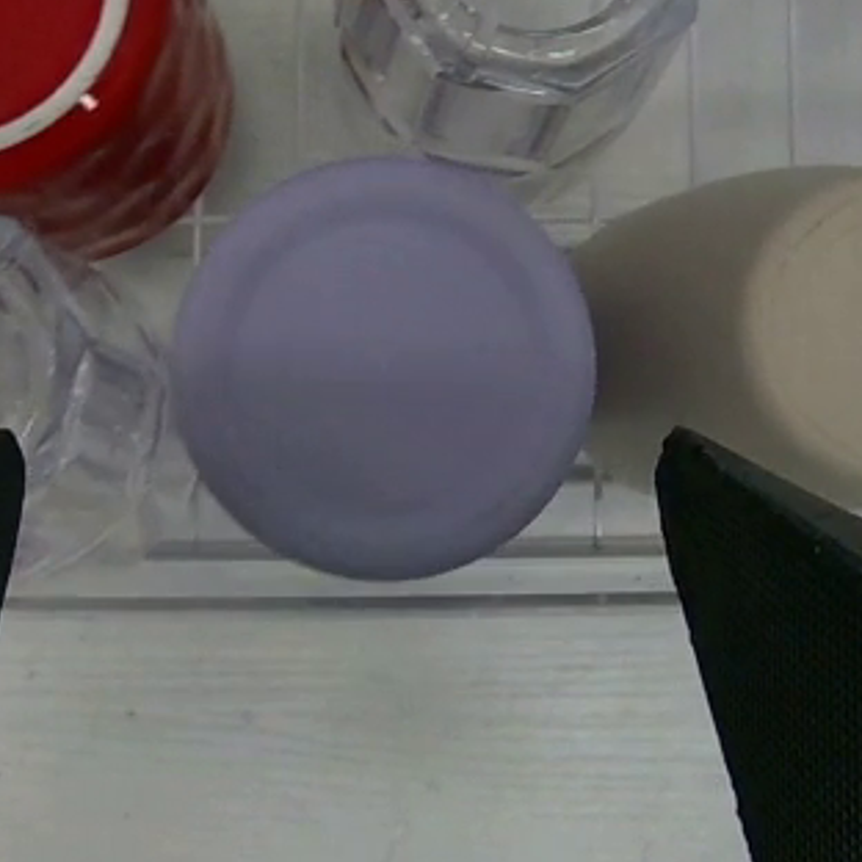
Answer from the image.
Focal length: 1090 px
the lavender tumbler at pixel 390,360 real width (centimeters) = 6.0
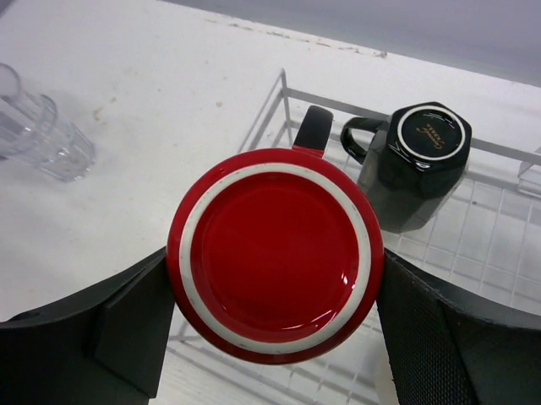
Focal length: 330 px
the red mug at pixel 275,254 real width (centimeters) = 7.9
